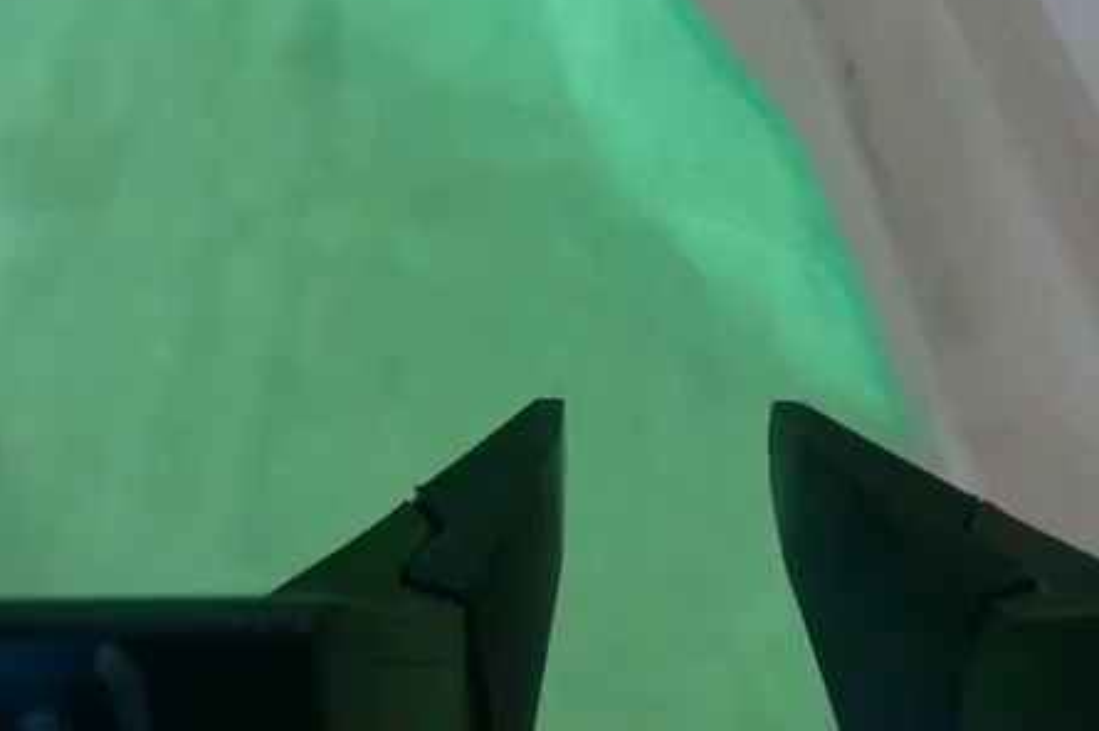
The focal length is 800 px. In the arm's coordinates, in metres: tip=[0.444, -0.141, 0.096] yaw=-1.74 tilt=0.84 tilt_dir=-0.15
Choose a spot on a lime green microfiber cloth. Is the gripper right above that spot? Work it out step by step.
Lime green microfiber cloth: pixel (305, 166)
Going straight down, the gripper lands at: (648, 545)
Error right in the image ≈ -0.093 m
Error up in the image ≈ 0.102 m
Image right, in the arm's axes = (cos(yaw), sin(yaw)) = (cos(-1.74), sin(-1.74)) = (-0.168, -0.986)
Image up, in the arm's axes = (-sin(yaw), cos(yaw)) = (0.986, -0.168)
Move = error right × image right + error up × image up = -0.093 × (-0.168, -0.986) + 0.102 × (0.986, -0.168) = (0.116, 0.075) m
Target = tip + move = (0.444, -0.141) + (0.116, 0.075) = (0.560, -0.066) m
Distance to move = √(0.116² + 0.075²) = 0.138 m
Lined up (within 0.02 m)? 0.138 ≥ 0.02, so no
